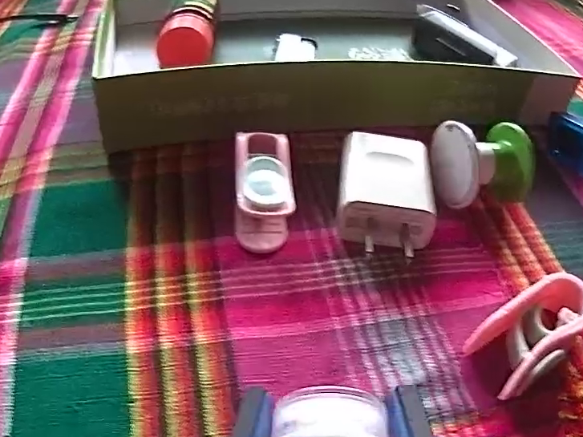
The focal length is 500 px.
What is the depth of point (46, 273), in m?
0.147
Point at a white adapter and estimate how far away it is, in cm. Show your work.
Pixel: (387, 190)
Opposite edges: (340, 190), (434, 199)
Apparent size = sqrt((434 - 340)^2 + (199 - 190)^2) = 94 px
True size: about 3.2 cm
Distance = focal length * true size / apparent size = 500 * 3.2 / 94 = 17.0 cm
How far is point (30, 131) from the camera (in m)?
0.194
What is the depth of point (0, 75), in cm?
22.6
